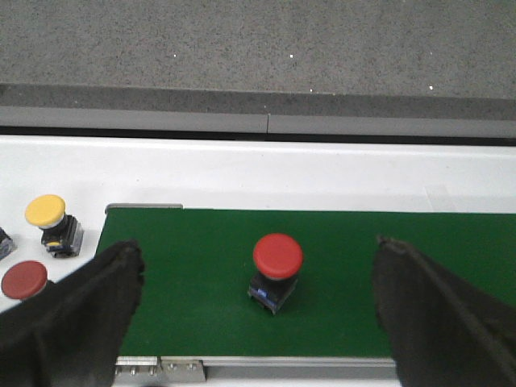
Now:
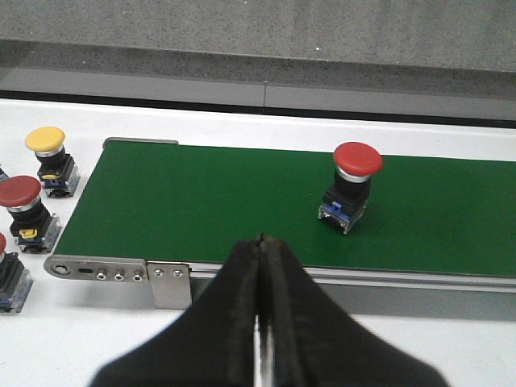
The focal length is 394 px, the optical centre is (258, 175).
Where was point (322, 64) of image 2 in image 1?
[329, 97]
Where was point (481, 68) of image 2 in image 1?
[497, 96]
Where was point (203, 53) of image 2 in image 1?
[202, 91]
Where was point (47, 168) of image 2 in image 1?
[51, 235]
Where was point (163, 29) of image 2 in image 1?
[157, 59]
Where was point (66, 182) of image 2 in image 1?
[71, 245]
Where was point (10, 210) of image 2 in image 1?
[18, 302]
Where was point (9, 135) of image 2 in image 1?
[6, 183]
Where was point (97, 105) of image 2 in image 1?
[93, 138]
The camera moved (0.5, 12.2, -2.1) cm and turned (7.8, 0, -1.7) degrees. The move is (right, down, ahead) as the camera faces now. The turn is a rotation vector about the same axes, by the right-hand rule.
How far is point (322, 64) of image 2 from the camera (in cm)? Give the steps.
Match in image 1: (329, 97)
Lens distortion: small
Without the rotation = (329, 97) rotated by (-7.8, 0, 1.7) degrees = (329, 154)
Parallax in y = 154 - 64 = 90 px
Pixels from centre = 154 - 175 = -21 px
Depth = (focal length * move down - pixels from centre * move ahead) / parallax = (394 * 12.2 - (-21) * (-2.1)) / 90 = (4806.8 - 44.1) / 90 = 4762.7 / 90 = 52.9 cm
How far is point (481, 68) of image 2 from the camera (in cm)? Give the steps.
Match in image 1: (497, 96)
Lens distortion: small
Without the rotation = (497, 96) rotated by (-7.8, 0, 1.7) degrees = (494, 158)
Parallax in y = 158 - 68 = 90 px
Pixels from centre = 158 - 175 = -17 px
Depth = (focal length * move down - pixels from centre * move ahead) / parallax = (394 * 12.2 - (-17) * (-2.1)) / 90 = (4806.8 - 35.7) / 90 = 4771.1 / 90 = 53.0 cm
